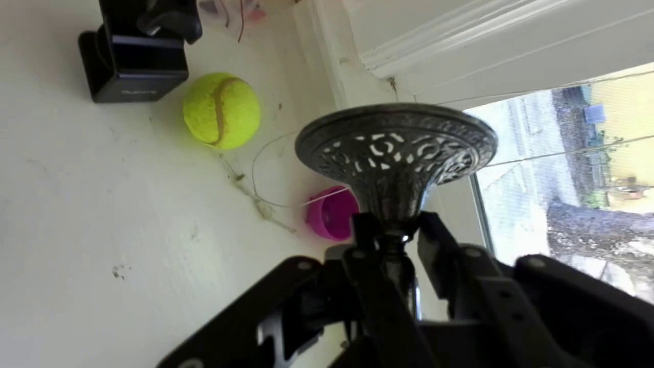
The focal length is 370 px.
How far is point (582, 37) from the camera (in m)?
0.298
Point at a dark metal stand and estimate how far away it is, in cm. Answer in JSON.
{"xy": [403, 137], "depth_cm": 14.7}
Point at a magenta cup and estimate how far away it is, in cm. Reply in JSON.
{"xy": [331, 215], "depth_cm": 42.4}
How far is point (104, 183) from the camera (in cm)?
28.6
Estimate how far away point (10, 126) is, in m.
0.250
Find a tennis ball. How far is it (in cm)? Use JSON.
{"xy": [222, 110], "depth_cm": 30.2}
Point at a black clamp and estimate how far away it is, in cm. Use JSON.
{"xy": [143, 55], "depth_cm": 24.5}
